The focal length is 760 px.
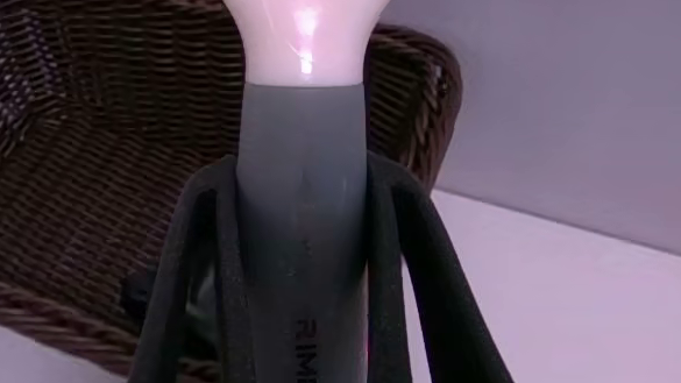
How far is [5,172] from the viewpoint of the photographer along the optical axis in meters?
0.44

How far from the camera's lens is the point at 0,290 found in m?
0.28

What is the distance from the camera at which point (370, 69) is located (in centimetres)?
36.5

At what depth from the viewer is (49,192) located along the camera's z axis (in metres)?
0.43

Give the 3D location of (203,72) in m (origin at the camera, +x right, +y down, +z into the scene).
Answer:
(-0.075, -0.064, 0.405)

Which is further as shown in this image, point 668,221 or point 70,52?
point 70,52

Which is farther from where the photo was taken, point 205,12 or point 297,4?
point 205,12

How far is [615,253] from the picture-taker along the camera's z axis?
41.0 centimetres

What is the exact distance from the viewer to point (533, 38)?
342mm

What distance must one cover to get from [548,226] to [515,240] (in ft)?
0.07

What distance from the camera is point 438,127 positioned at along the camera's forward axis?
0.32 meters

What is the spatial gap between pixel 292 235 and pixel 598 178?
0.31 meters

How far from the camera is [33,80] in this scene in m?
0.45

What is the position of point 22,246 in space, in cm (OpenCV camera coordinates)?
(-17.9, 3.1, 40.4)

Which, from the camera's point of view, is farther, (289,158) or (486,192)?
(486,192)

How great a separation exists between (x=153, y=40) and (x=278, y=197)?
1.052ft

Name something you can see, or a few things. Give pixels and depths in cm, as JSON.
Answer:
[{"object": "peeler", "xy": [306, 14], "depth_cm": 10.3}]

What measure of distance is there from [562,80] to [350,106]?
26.4 cm
